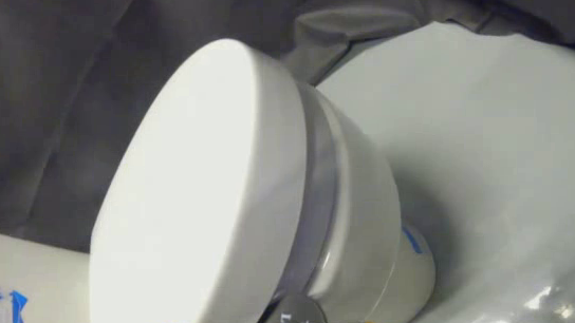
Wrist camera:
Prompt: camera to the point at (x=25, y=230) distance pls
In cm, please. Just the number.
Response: 88.8

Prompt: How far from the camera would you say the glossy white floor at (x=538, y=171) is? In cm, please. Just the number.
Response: 44.1

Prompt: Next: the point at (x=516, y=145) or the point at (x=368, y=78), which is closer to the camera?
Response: point at (x=516, y=145)

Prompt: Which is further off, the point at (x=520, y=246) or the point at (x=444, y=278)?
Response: point at (x=444, y=278)

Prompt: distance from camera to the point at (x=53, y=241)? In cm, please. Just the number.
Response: 97.6

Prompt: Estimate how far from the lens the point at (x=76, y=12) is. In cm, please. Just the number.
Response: 68.0

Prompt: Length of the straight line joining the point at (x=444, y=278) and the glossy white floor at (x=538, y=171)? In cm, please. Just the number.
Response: 25.9

